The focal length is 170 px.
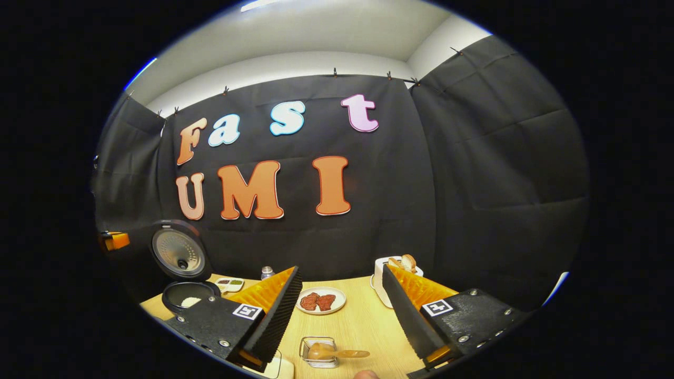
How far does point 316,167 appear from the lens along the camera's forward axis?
760 millimetres

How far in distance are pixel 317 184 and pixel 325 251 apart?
1.191 feet

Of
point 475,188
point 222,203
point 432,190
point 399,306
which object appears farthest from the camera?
point 432,190

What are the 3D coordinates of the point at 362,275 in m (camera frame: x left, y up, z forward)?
(-0.121, -0.491, 0.786)

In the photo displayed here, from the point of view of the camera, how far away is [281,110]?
75.7cm

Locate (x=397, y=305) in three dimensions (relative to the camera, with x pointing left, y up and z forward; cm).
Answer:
(-4.3, -9.6, 9.4)

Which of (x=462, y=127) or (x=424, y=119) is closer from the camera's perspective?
(x=462, y=127)

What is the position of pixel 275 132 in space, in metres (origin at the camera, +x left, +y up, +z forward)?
(0.315, 0.334, 0.748)

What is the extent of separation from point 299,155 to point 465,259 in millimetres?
963

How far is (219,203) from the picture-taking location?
70.8 cm

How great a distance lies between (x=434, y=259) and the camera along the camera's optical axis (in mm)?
751

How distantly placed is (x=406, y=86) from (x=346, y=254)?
4.041ft

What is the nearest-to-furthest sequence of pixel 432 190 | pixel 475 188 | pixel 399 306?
pixel 399 306, pixel 475 188, pixel 432 190

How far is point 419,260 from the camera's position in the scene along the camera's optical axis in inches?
30.97

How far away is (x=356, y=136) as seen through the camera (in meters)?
0.799

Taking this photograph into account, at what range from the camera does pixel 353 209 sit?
78.3cm

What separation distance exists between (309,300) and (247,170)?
698 millimetres

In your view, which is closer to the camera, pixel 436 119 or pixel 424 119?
pixel 436 119

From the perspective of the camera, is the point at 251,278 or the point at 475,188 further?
the point at 251,278

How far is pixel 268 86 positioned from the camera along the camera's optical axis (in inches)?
29.86

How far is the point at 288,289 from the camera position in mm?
105

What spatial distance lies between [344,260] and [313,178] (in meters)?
0.472

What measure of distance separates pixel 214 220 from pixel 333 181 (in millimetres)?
674
